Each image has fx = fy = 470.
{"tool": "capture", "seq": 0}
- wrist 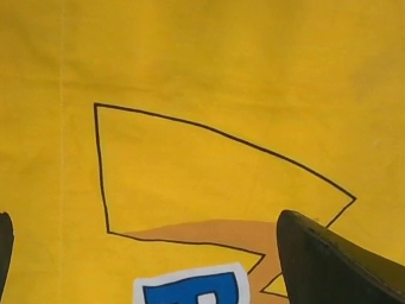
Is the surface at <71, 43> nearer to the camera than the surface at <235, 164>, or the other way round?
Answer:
Going with the surface at <71, 43>.
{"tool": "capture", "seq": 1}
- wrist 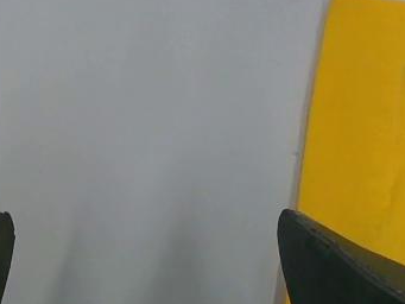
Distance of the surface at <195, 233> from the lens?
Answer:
That's 22.8cm.
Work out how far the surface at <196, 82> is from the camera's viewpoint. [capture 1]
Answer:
Maybe 27.2cm.
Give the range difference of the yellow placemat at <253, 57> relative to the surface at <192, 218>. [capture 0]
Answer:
Just about -4.6cm.
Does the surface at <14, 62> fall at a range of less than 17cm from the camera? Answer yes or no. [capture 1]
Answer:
no
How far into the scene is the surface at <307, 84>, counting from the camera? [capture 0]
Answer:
About 25.4cm from the camera.
